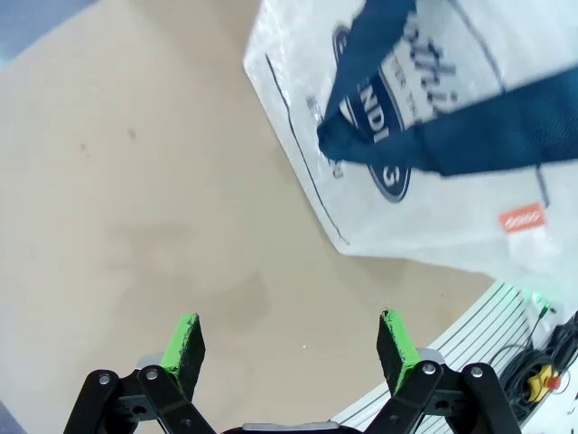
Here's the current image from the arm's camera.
Operator: Estimate the camera's range to pixel (113,29).
Robot: It's about 0.296 metres away.
Operator: Along the viewing direction, how far away is pixel (336,252)?
Robot: Maybe 0.368 metres.
Operator: Out of pixel (462,382) and pixel (87,209), which one is the farther away?
Robot: Pixel (87,209), by depth.
Operator: what is distance of pixel (226,401) to the camera
Robot: 0.343 metres or so.
